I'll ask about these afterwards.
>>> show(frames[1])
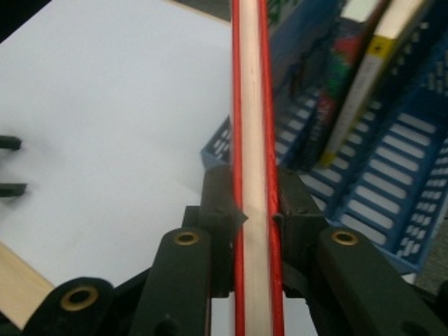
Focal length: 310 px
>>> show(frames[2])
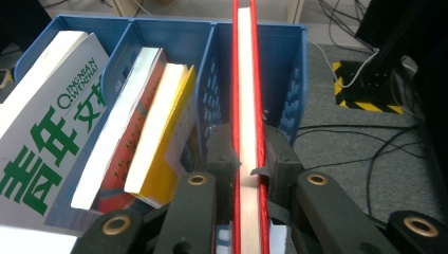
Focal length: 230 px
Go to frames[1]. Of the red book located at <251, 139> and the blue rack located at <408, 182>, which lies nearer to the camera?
red book

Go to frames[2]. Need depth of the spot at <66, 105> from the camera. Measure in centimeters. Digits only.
22.7

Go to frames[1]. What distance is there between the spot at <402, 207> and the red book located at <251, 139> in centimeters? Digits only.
38.3

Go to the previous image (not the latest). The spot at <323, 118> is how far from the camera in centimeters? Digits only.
31.1

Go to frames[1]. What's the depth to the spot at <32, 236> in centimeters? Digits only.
41.5

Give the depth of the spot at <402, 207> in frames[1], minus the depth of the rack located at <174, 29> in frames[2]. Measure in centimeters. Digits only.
17.4

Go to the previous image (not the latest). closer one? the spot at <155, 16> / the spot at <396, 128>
spot at <396, 128>

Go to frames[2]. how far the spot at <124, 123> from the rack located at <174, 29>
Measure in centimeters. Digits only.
10.4

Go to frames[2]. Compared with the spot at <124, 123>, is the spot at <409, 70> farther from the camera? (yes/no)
yes

